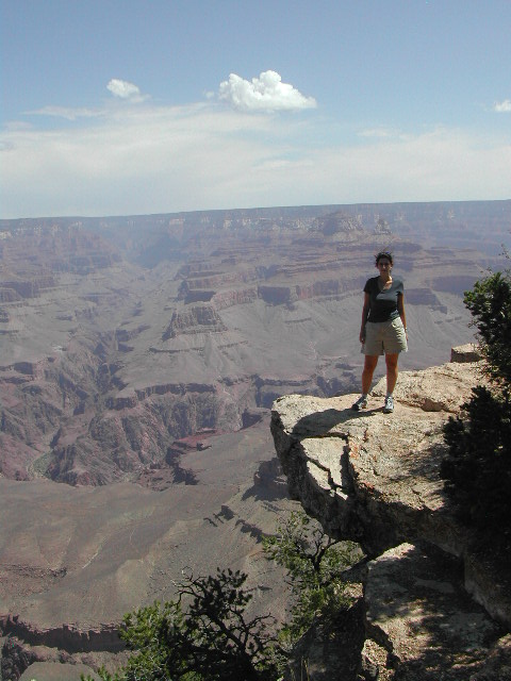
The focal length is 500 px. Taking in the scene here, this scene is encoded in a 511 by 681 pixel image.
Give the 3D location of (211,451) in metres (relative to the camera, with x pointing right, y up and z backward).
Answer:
(-6.23, -15.70, -71.12)

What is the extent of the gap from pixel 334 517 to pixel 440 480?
1843 mm

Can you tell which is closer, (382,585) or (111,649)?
(382,585)

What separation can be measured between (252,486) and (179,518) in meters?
7.62

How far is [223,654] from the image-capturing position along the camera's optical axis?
7.55 meters

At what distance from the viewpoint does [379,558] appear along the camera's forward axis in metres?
5.95

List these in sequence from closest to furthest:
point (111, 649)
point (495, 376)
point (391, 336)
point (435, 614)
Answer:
point (435, 614) < point (495, 376) < point (391, 336) < point (111, 649)

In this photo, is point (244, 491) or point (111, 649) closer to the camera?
point (111, 649)

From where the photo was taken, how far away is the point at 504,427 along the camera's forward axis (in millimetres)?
5008

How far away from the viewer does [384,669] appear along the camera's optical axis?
4586 mm

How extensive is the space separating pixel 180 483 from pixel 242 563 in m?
31.7

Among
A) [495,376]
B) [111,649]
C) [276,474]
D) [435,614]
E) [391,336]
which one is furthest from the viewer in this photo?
[276,474]

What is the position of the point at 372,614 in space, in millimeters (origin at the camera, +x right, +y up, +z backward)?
(1182, -2779, -5109)

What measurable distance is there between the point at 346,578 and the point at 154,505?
49.8 m

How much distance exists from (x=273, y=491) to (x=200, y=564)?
37.6 feet

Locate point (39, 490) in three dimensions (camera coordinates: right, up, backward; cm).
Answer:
(-2601, -1805, -6081)

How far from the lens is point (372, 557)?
721 centimetres

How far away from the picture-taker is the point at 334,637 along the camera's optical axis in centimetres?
637

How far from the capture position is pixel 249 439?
235 ft

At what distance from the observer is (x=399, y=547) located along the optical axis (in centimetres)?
602

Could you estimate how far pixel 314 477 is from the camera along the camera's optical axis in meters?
7.80

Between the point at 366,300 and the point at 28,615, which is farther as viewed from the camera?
the point at 28,615

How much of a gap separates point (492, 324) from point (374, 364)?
290 cm
